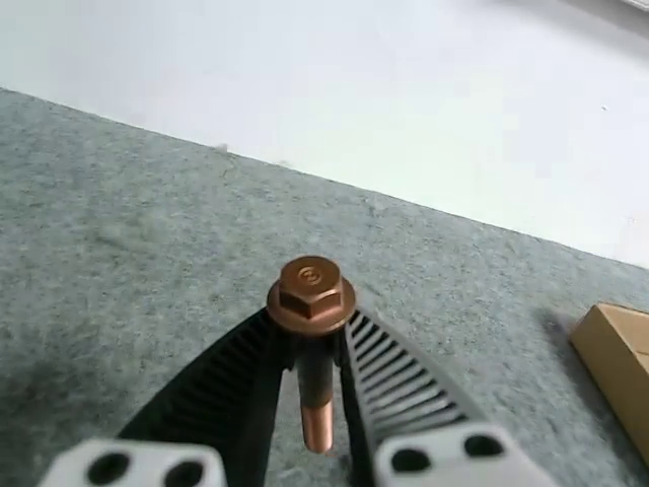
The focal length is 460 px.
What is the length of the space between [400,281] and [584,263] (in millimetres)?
272

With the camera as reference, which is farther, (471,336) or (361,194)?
(361,194)

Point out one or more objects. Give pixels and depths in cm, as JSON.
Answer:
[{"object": "copper bolt", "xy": [311, 296], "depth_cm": 10.3}]

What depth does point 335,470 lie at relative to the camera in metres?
0.223

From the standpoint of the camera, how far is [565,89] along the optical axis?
0.431 meters

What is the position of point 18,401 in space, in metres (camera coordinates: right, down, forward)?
(-0.133, 0.069, 0.200)

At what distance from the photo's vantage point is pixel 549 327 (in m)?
0.387

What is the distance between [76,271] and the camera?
0.880 ft

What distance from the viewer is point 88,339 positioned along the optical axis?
0.236m

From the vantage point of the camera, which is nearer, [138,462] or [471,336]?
[138,462]

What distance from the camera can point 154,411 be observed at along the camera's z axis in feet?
0.280

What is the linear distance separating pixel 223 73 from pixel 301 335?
14.11 inches

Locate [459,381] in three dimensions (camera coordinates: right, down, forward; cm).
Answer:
(8.9, 9.0, 30.0)

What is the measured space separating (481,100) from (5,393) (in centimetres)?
42.1

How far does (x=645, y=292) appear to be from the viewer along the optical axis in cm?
50.5

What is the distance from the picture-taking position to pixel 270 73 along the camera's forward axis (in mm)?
411

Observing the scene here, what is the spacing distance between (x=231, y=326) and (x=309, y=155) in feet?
0.762

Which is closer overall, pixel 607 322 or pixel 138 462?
pixel 138 462
